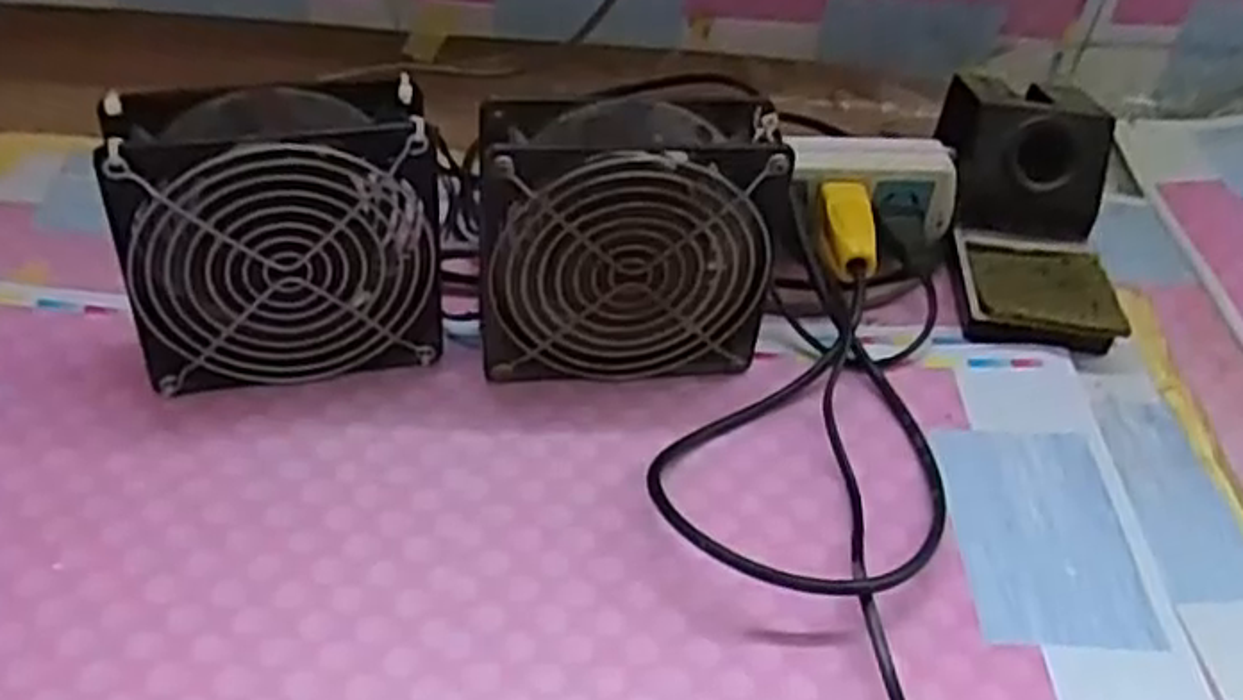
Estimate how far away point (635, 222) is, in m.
0.46
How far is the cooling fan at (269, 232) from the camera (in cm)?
46.3
